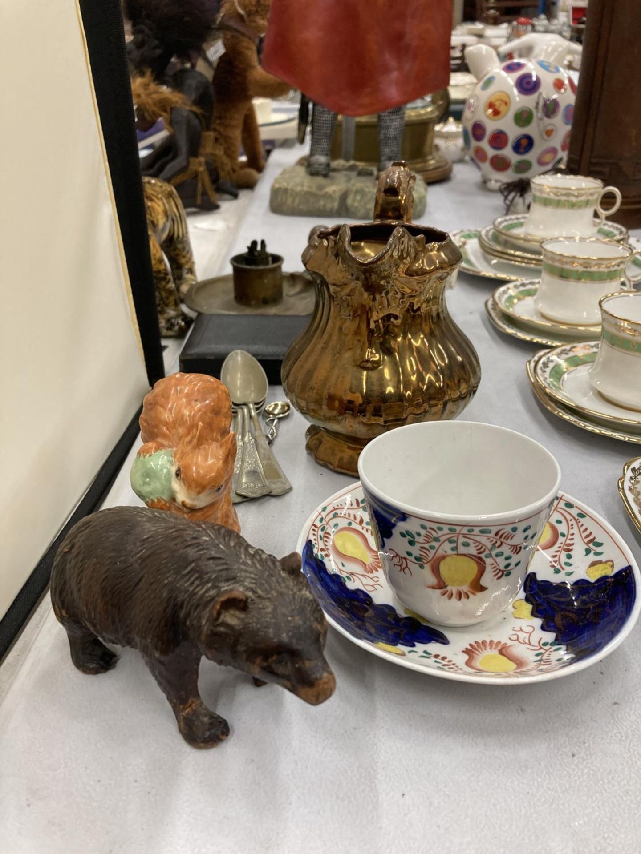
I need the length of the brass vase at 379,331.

0.162m

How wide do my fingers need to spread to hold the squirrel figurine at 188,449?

0.046m

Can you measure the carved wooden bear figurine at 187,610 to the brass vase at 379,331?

0.198m

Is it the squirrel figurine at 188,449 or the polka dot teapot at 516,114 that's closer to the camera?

the squirrel figurine

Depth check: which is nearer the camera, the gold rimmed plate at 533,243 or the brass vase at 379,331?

the brass vase

